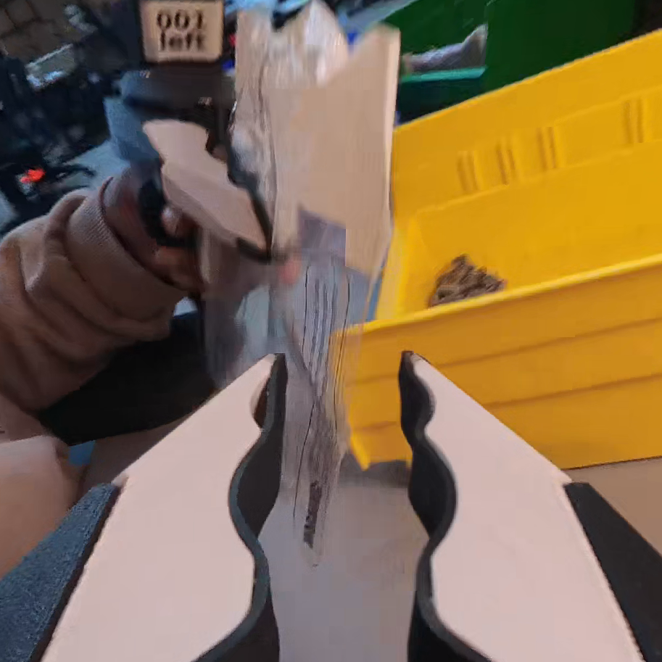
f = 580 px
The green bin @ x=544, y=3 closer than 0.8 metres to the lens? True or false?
true

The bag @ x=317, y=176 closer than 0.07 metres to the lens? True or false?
false

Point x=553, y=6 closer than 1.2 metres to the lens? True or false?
true

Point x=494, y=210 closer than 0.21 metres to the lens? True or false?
false

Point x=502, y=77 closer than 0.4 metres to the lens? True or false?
false

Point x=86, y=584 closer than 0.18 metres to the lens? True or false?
true

